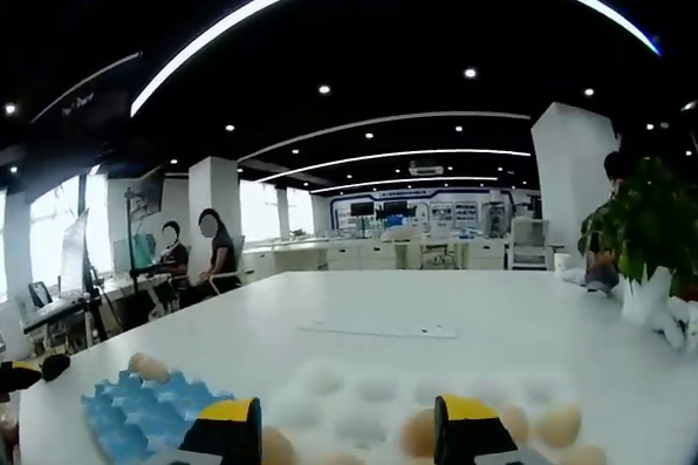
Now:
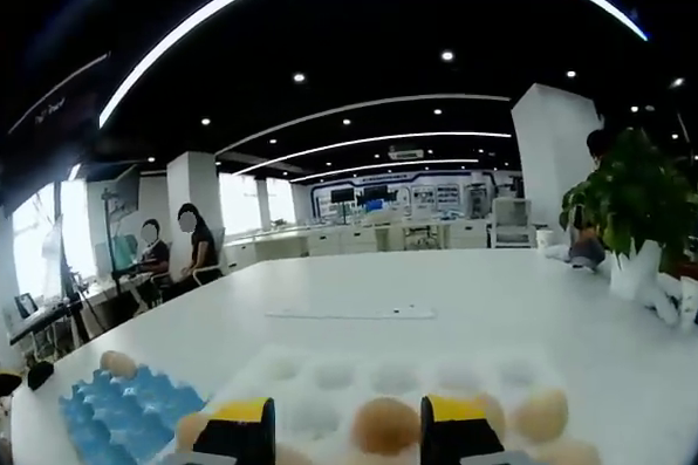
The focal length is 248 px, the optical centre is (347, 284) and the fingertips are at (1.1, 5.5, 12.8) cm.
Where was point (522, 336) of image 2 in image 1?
[540, 358]
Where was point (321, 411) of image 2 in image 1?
[360, 421]
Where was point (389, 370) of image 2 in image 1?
[417, 385]
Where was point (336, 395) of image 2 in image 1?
[371, 406]
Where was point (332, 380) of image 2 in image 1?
[367, 392]
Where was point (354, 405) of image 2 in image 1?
[389, 416]
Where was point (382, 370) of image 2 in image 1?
[411, 385]
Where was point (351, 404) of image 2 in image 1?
[387, 415]
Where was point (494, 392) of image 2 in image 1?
[517, 407]
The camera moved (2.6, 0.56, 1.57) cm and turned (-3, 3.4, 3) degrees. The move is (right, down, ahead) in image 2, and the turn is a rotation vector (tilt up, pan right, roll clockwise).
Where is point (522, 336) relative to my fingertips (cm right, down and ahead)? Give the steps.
Match in image 1: (540, 358)
Lens distortion: too large to triangulate
Depth: about 26.2 cm
Right of the camera: about 23.2 cm
Down from the camera: about 6.9 cm
From the fingertips = (right, down, depth) - fingertips = (23.2, 6.9, 26.2) - (1.1, 5.5, 12.8) = (22.1, 1.4, 13.4) cm
Would closing now pinch that exact spot? no
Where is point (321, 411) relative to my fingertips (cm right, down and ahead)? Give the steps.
Match in image 1: (360, 421)
Lens distortion: too large to triangulate
Depth: about 16.3 cm
Right of the camera: about -1.9 cm
Down from the camera: about 9.2 cm
From the fingertips = (right, down, depth) - fingertips = (-1.9, 9.2, 16.3) - (1.1, 5.5, 12.8) = (-3.0, 3.7, 3.5) cm
Would closing now pinch that exact spot? no
